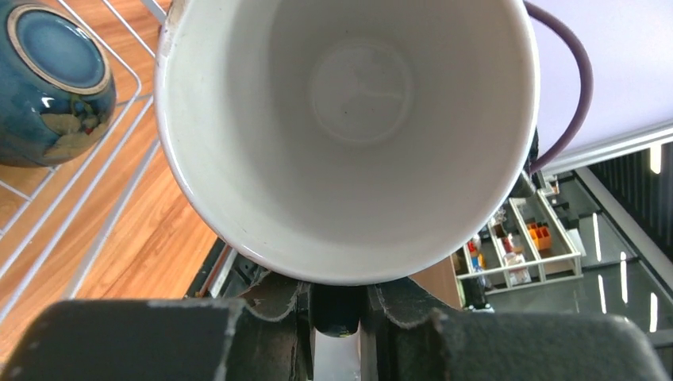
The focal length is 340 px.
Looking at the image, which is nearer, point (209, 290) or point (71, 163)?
point (71, 163)

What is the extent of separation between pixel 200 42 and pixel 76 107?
0.208 meters

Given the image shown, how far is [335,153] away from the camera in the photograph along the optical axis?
129mm

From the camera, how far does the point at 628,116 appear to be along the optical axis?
28.15 inches

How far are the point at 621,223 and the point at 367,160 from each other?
489.4 centimetres

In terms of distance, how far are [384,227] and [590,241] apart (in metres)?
4.833

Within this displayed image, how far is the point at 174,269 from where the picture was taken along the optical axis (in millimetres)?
367

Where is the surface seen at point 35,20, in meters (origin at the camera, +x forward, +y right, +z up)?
(0.216, -0.196, 0.111)

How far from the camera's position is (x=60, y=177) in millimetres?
288

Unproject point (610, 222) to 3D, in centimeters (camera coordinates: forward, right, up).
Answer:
(395.5, 312.7, -33.4)

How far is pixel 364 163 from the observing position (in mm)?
124

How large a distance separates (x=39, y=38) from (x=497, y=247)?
444.8 cm

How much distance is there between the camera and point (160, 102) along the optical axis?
80 mm

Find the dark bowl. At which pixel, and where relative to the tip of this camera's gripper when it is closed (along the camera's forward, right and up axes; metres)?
(47,79), offset (0.063, -0.184, 0.089)

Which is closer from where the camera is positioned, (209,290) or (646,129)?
(209,290)

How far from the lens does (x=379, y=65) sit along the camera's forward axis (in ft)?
0.413

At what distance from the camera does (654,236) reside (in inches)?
142.27

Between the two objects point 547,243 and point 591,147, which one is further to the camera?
point 547,243
